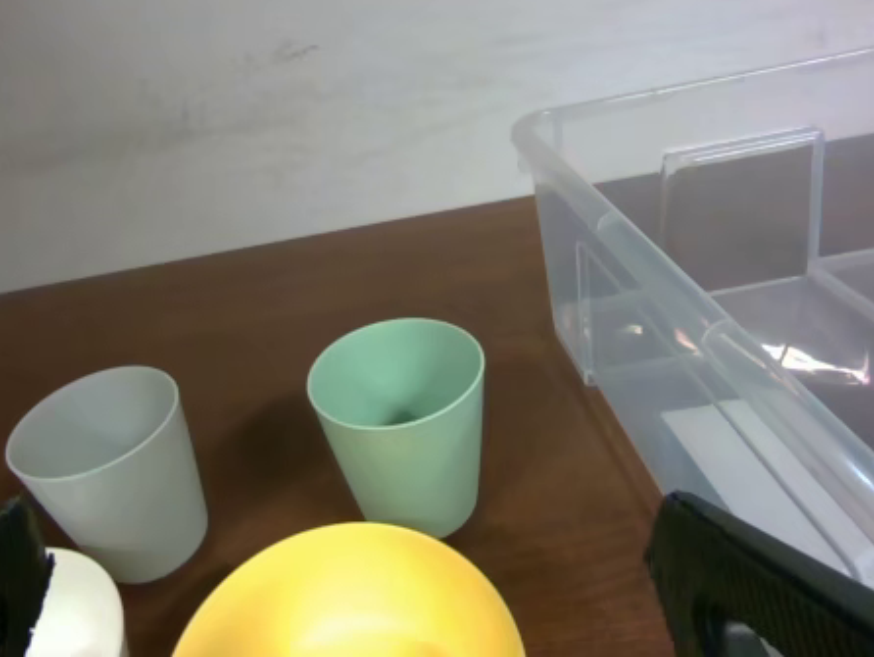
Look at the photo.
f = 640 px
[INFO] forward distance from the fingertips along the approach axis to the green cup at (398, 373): 20cm
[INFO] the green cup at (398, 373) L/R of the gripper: right
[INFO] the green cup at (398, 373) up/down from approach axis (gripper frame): 10cm down
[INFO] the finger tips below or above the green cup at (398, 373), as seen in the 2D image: below
